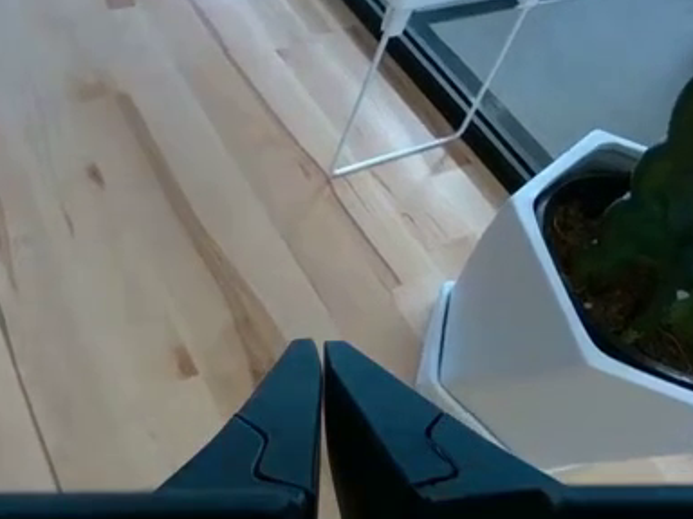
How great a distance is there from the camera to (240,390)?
0.318 meters

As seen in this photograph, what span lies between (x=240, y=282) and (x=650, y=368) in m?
0.218

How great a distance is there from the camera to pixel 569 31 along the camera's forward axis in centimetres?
236.5

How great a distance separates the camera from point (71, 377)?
295mm

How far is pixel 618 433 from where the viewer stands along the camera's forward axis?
25.6cm

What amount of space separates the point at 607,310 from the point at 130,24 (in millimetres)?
407

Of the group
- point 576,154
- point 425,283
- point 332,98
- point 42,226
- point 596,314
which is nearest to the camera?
point 596,314

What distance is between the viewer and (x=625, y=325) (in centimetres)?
25.3

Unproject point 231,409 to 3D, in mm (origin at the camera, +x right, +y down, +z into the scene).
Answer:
(-62, 81, 311)

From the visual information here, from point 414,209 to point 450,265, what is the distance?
4.9 cm

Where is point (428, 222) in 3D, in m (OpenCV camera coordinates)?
(0.056, -0.026, 0.424)

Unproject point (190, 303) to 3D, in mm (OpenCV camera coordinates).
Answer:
(-93, 26, 338)

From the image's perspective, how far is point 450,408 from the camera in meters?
0.330

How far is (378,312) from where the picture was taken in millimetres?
371

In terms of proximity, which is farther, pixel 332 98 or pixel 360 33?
pixel 360 33

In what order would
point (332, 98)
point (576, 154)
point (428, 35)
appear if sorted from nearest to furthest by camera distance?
point (576, 154)
point (332, 98)
point (428, 35)

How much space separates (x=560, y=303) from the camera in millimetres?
233

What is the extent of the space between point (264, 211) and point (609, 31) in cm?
248.6

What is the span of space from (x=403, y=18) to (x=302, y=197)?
13.7cm

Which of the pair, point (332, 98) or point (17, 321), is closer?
point (17, 321)

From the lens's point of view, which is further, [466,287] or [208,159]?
[208,159]

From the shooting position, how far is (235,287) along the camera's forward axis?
35.3 cm

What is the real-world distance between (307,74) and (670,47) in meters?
2.505
